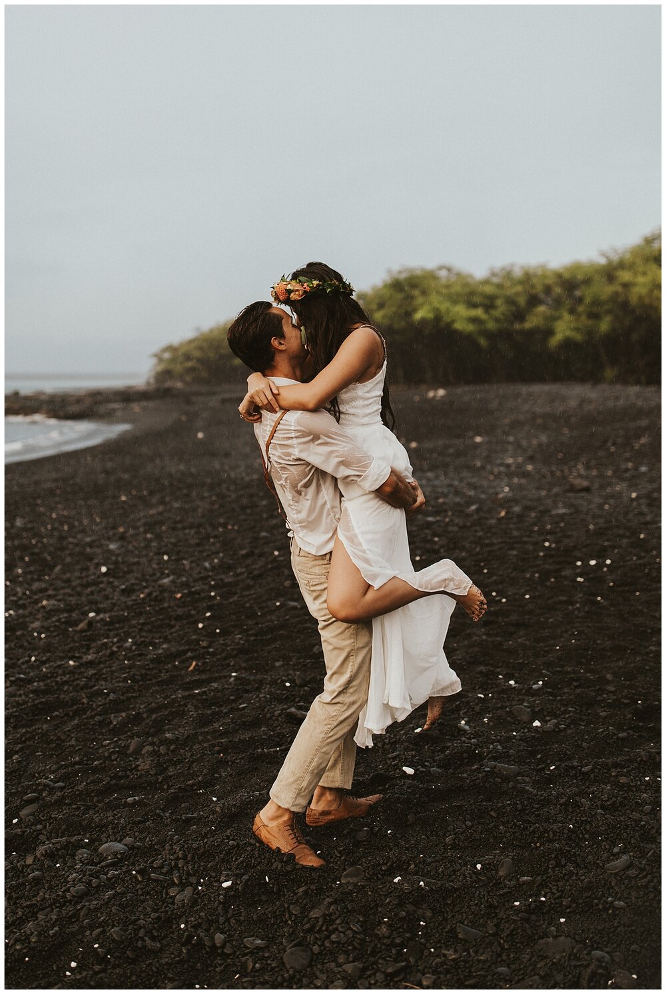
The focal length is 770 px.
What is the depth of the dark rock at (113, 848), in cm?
355.5
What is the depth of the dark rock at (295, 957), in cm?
284.2
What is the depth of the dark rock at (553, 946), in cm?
284.0
